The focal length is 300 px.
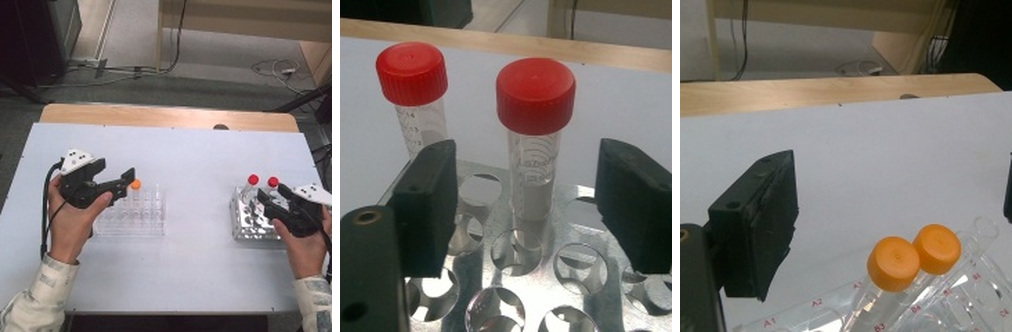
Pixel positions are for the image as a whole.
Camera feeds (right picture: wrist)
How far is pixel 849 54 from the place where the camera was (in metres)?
2.196

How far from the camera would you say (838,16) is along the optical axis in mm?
1534

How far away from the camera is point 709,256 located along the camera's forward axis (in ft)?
0.197

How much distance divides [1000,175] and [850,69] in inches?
70.26

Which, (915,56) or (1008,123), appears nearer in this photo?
(1008,123)

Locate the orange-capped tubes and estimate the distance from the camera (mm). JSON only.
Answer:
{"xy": [895, 263], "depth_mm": 122}

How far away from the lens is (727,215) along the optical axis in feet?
0.212

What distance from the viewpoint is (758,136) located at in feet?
1.122

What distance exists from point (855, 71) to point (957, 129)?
1699 mm

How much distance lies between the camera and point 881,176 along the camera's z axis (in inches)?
13.09

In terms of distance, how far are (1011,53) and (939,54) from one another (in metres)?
0.672

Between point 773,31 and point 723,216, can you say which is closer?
point 723,216

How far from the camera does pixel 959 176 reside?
0.357m

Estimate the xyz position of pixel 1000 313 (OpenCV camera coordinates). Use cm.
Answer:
(9.1, 8.7, 16.8)

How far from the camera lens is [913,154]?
14.60 inches

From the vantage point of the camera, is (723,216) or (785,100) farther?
(785,100)

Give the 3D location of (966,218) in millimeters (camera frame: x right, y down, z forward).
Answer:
(129, 55, 310)

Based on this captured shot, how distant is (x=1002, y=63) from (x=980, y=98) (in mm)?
879
